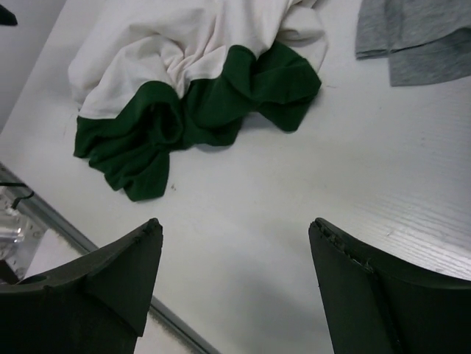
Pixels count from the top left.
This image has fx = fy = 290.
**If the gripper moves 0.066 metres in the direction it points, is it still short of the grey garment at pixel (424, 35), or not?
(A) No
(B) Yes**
B

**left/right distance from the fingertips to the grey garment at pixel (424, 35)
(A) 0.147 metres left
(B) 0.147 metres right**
B

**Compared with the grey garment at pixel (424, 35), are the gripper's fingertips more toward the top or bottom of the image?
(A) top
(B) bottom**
B

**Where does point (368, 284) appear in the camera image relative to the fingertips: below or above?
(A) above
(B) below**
B

